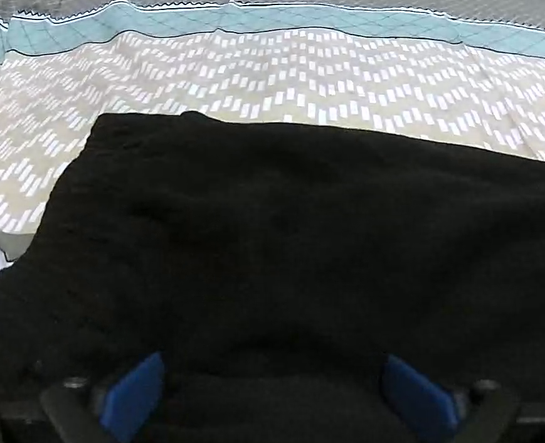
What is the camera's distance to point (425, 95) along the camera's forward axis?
0.302 meters

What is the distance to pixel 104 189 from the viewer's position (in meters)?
0.166

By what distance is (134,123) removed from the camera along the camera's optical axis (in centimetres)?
20.9

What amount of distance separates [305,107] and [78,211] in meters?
0.163

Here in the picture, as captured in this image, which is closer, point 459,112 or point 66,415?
point 66,415

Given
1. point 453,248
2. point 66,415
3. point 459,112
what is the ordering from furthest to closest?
1. point 459,112
2. point 453,248
3. point 66,415

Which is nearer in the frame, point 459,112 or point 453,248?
point 453,248

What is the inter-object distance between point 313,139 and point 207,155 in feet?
0.151

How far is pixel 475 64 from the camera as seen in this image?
0.347m

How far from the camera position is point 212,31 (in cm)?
40.7

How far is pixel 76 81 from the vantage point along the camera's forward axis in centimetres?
35.7

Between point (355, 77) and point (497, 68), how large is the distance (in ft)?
0.432

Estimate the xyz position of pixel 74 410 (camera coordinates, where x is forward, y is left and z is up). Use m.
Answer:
(0.081, 0.039, -0.036)

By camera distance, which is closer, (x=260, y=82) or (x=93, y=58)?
(x=260, y=82)

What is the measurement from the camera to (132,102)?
303 mm

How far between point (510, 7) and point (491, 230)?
0.438 metres

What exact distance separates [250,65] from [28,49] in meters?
0.283

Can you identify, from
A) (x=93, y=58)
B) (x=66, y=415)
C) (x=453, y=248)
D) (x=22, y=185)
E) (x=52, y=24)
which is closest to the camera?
(x=66, y=415)

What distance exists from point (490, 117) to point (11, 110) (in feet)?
1.189

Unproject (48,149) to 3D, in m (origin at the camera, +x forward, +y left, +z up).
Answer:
(0.272, 0.141, 0.047)

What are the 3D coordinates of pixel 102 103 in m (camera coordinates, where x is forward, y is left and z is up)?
(0.308, 0.119, 0.084)

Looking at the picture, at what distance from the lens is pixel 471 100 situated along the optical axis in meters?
0.297

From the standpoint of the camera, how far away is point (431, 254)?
170mm
